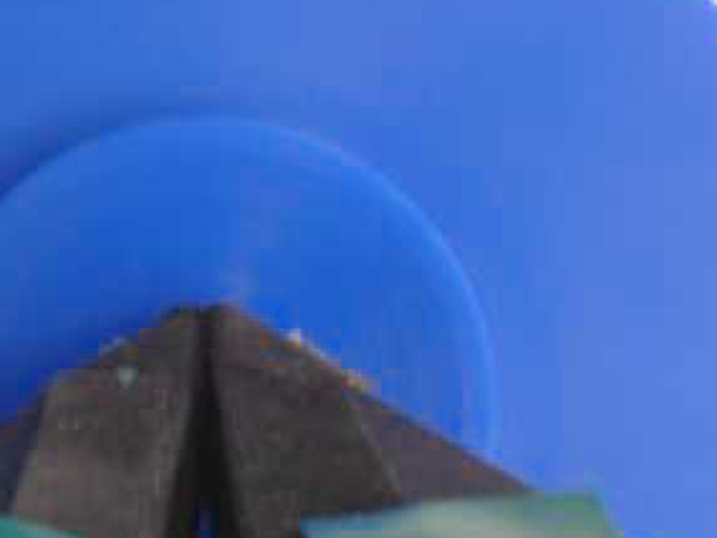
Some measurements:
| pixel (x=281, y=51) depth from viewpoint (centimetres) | 14.5 |
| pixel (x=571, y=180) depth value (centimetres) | 14.9 |
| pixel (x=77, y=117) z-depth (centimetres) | 14.3 |
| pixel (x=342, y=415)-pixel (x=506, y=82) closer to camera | pixel (x=342, y=415) |
